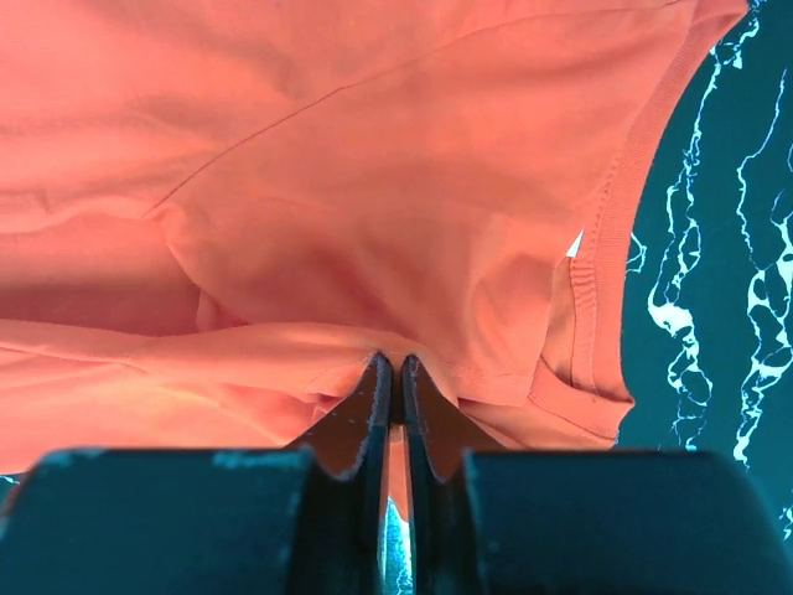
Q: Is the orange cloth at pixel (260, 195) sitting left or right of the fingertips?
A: left
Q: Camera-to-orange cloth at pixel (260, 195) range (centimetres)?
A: roughly 19 centimeters
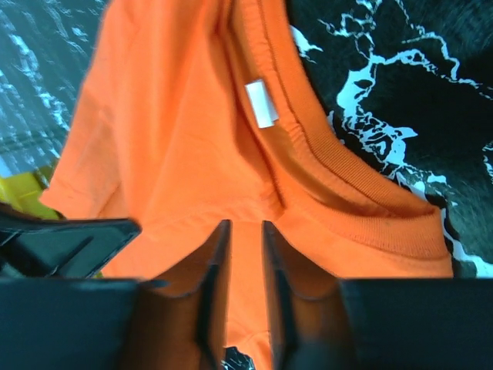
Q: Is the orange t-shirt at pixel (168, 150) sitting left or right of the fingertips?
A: left
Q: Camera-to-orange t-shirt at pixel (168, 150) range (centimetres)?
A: roughly 22 centimeters
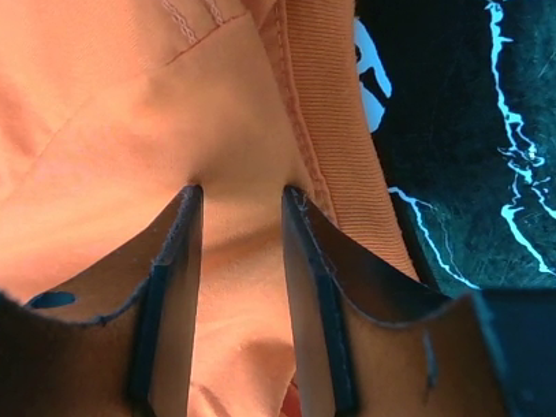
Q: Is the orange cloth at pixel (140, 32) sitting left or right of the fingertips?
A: left
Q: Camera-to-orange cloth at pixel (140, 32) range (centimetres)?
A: roughly 13 centimeters
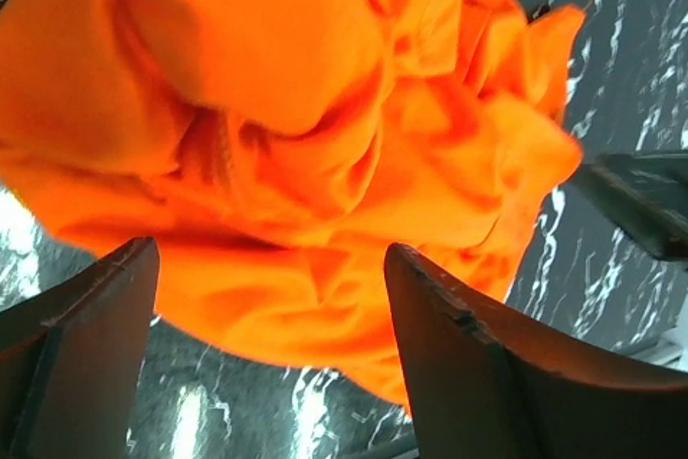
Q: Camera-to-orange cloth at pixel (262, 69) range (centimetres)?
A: roughly 15 centimeters
